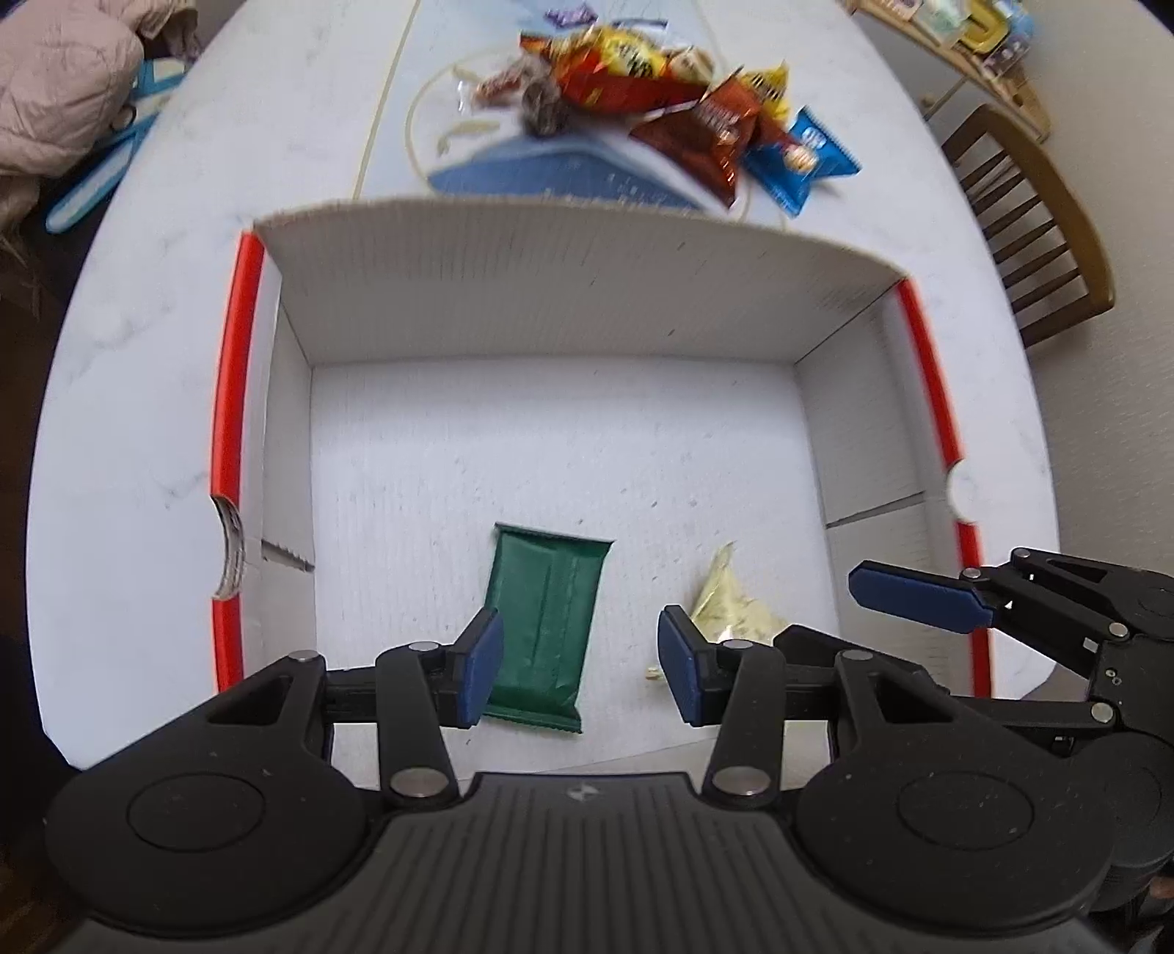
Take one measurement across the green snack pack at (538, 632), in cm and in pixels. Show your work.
True span: about 8.7 cm
Opposite edges: (524, 723), (554, 533)
Span in pixels = sqrt((554 - 524)^2 + (723 - 533)^2) = 192 px
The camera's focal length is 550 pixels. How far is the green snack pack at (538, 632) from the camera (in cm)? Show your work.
Distance = focal length * true span / span in pixels = 550 * 8.7 / 192 = 24.9 cm
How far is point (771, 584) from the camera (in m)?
0.28
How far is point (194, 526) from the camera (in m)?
0.22
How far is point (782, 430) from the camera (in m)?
0.30
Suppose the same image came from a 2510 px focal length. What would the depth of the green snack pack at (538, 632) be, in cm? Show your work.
Distance = focal length * true span / span in pixels = 2510 * 8.7 / 192 = 113.7 cm
